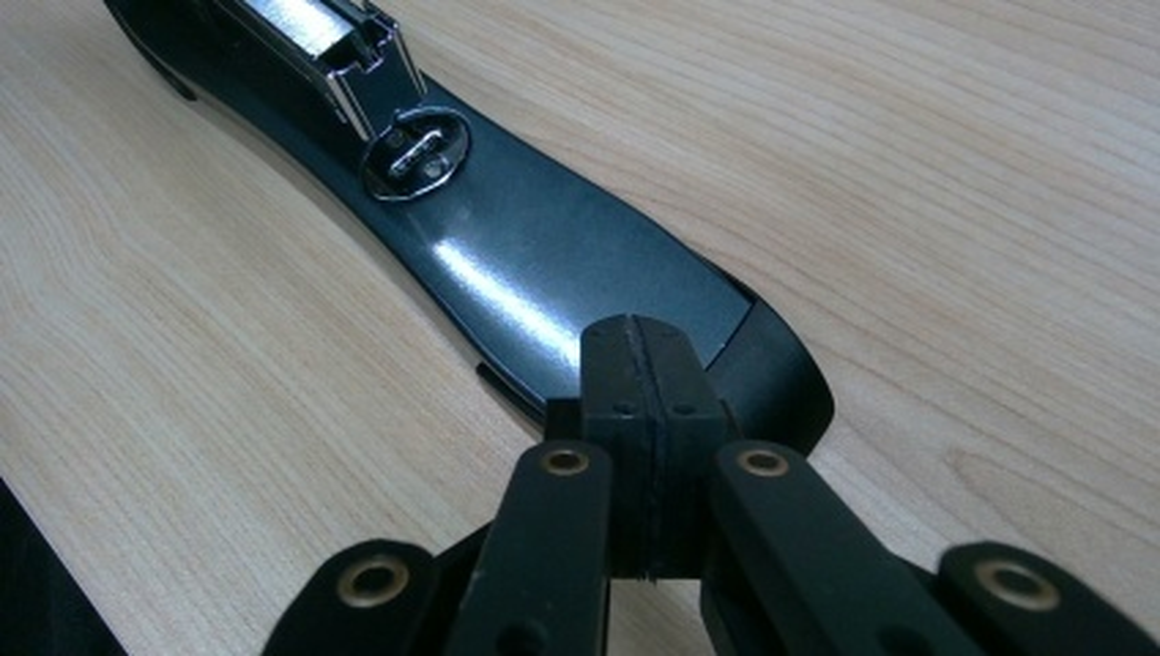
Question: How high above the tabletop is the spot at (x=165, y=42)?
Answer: 1.6 cm

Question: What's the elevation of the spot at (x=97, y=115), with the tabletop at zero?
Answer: 0.0 cm

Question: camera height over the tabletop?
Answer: 12.6 cm

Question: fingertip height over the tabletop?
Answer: 2.0 cm

